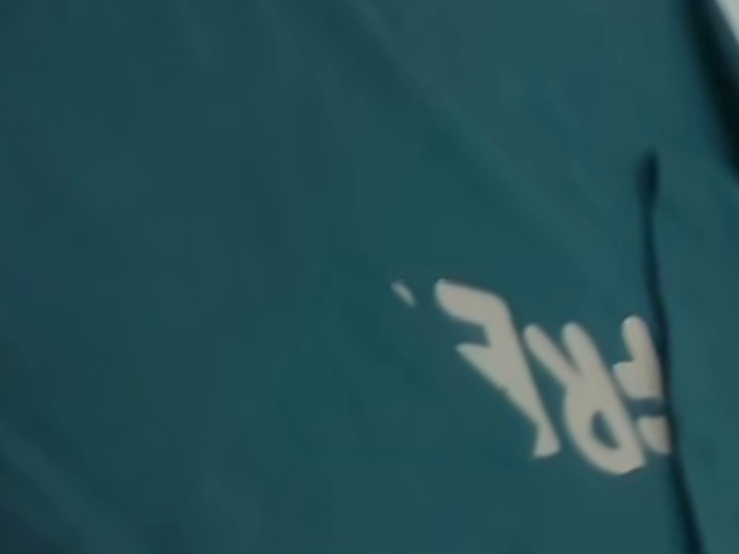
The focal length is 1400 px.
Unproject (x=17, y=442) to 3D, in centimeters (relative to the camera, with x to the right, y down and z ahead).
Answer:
(-6.8, 3.2, 26.6)

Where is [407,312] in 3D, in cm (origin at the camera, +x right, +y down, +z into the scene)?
(1.0, 1.0, 37.8)

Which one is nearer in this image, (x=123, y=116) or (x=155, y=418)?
(x=155, y=418)

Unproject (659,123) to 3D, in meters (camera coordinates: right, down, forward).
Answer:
(0.114, -0.060, 0.567)

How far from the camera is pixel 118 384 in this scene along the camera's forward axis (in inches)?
11.57

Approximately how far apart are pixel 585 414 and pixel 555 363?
1.7 cm

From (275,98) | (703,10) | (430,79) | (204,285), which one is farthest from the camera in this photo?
(703,10)

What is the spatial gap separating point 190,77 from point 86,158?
5.4cm

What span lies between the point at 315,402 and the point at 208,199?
5.7 centimetres

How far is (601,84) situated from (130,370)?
11.96 inches

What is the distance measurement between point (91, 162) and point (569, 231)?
0.628 feet

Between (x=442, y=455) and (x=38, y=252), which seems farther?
(x=442, y=455)

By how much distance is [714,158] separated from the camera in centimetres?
58.5

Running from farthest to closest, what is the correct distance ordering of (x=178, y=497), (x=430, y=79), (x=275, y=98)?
(x=430, y=79) > (x=275, y=98) > (x=178, y=497)

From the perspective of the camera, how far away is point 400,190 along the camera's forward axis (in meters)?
0.407

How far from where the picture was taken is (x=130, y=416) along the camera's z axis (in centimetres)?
29.2

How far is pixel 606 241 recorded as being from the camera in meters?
0.484

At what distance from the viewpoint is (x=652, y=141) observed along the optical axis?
21.81 inches

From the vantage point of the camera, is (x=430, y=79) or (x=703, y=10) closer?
(x=430, y=79)

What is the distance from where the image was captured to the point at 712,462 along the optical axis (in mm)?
451

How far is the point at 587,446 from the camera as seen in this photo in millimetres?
407

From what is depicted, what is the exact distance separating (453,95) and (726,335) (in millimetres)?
136

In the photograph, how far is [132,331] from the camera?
0.304 m
